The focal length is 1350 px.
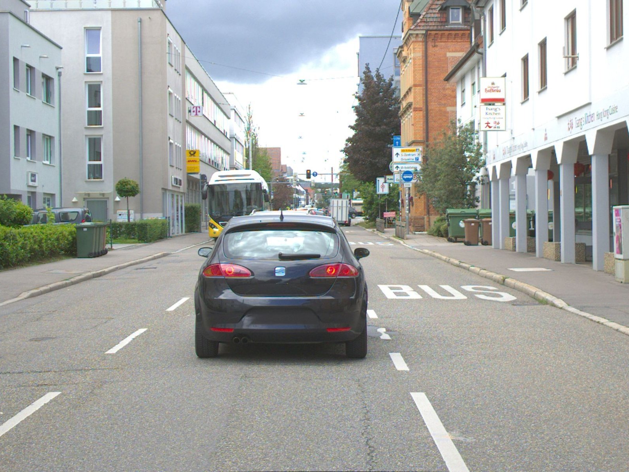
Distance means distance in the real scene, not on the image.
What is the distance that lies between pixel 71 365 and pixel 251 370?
2.03m

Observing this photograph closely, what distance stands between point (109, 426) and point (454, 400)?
9.25 feet

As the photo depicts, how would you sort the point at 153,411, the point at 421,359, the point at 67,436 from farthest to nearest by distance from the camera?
the point at 421,359 > the point at 153,411 > the point at 67,436

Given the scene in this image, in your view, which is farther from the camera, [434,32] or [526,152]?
[434,32]

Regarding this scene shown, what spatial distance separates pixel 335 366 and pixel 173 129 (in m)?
57.7

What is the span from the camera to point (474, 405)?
10.4 m

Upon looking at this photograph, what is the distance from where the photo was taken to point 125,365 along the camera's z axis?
1312 cm

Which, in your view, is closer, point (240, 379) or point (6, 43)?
point (240, 379)

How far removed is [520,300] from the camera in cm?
2274

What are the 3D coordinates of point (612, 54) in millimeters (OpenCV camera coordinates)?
(6231, -3764, 28110)

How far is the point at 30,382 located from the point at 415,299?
1092cm

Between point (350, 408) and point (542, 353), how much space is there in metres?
4.63

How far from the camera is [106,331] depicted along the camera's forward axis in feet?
56.1

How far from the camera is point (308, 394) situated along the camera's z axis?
1095 centimetres

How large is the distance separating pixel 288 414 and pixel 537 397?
2.30 m

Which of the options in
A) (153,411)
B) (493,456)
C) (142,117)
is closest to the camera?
(493,456)

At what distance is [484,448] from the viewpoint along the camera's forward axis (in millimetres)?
8650

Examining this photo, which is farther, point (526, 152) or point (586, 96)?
point (526, 152)

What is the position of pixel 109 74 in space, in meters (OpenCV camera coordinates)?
(-10.61, -8.31, 69.67)

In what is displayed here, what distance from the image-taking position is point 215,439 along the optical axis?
345 inches

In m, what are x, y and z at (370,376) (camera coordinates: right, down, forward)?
(0.51, 1.26, 12.20)

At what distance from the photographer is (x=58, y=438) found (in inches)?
357

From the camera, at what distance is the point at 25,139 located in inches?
2146
